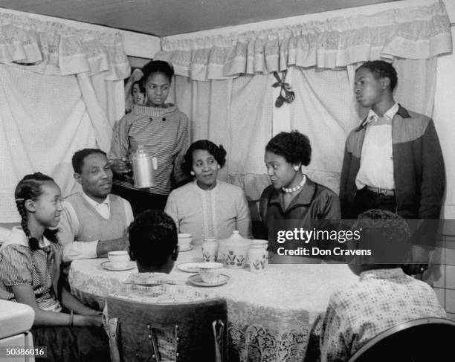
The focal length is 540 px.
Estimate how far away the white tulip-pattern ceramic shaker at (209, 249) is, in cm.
221.7
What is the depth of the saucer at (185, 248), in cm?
254.1
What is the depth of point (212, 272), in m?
1.892
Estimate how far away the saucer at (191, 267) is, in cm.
214.5
